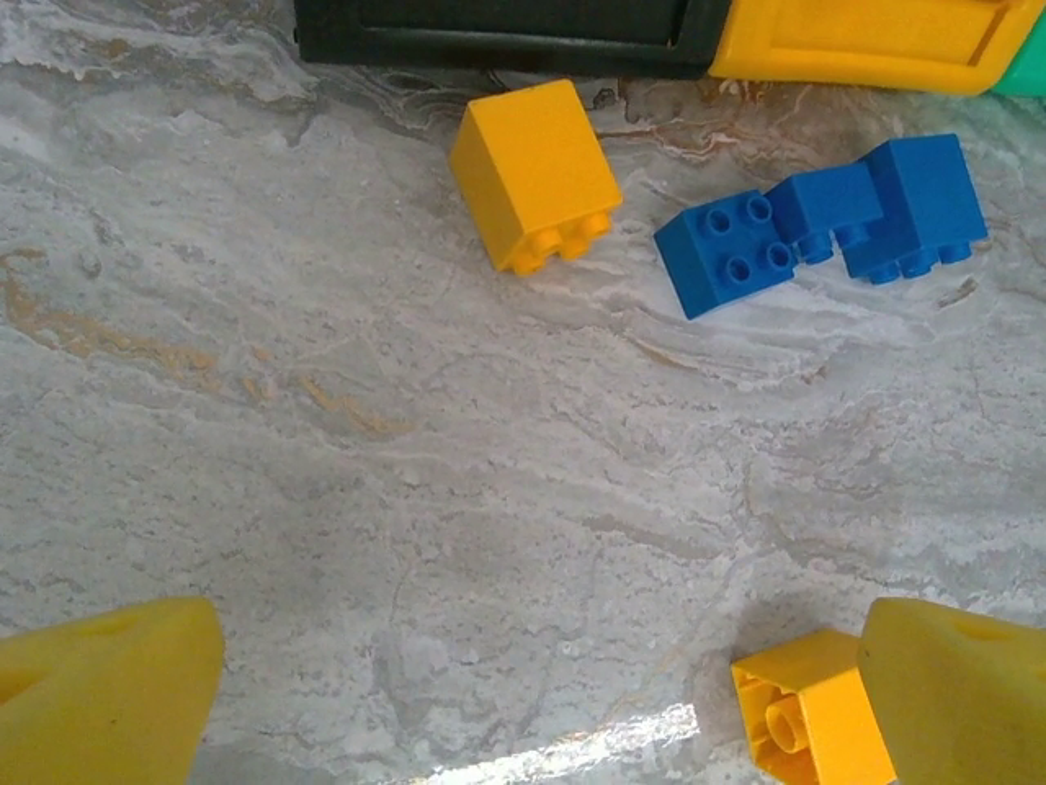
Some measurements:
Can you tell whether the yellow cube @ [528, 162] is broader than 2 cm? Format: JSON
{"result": true}

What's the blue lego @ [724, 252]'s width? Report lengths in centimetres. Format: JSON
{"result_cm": 3.6}

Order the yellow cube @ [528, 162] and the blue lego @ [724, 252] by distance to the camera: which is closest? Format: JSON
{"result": "yellow cube"}

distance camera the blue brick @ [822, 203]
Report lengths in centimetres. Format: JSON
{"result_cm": 19.8}

